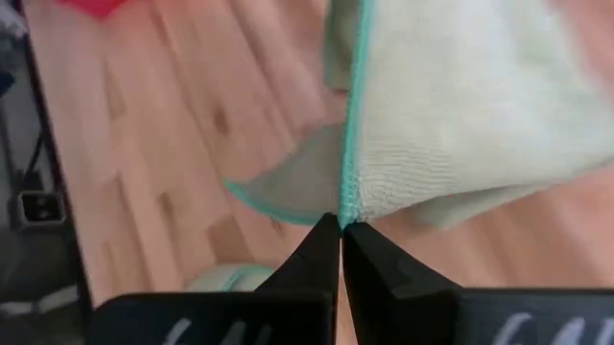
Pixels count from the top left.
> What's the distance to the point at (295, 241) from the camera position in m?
0.300 m
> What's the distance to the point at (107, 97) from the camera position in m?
0.416 m
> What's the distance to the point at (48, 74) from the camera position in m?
0.467 m
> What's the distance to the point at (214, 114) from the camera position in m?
0.353 m
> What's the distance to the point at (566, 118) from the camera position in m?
0.233 m
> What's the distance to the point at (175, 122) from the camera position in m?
0.371 m
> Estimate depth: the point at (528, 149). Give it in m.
0.224 m
